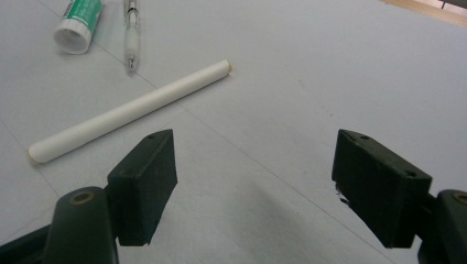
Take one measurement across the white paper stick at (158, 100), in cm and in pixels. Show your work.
Real span ≈ 14.4 cm
Opposite edges: (30, 157), (230, 68)
Span in pixels = √((230 - 30)² + (157 - 68)²) = 219 px
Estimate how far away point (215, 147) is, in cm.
15.8
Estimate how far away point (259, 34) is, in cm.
24.4
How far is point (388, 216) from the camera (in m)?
0.071
